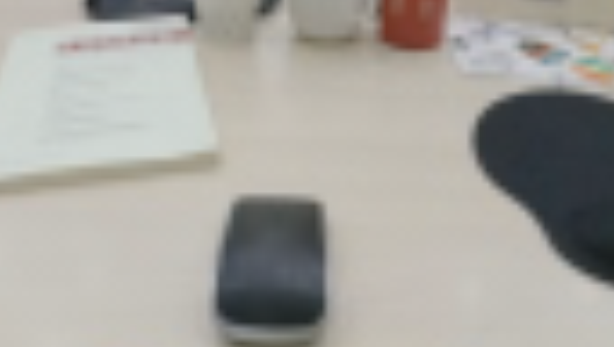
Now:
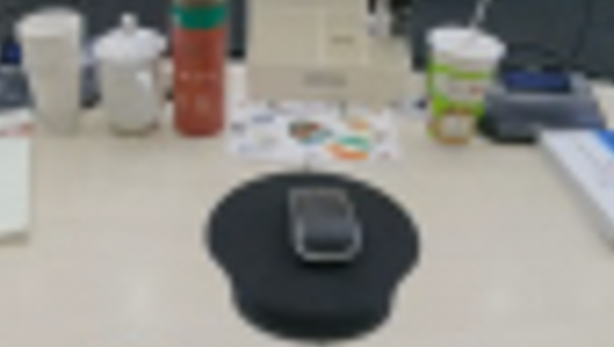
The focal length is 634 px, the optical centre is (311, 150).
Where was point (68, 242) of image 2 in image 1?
[282, 167]
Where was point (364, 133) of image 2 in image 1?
[601, 56]
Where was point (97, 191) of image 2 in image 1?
[303, 106]
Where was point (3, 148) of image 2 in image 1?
[156, 54]
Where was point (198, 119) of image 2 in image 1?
[417, 25]
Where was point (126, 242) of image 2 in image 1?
[368, 167]
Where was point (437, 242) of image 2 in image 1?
out of view
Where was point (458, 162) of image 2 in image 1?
out of view
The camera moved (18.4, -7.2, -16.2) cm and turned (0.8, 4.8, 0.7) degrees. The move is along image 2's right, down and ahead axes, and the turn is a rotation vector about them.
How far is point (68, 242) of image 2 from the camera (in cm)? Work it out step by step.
Match in image 1: (282, 167)
Lens distortion: too large to triangulate
Estimated depth ≈ 58.8 cm
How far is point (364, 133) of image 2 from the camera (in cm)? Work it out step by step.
Match in image 1: (601, 56)
Lens distortion: too large to triangulate
Estimated depth ≈ 80.5 cm
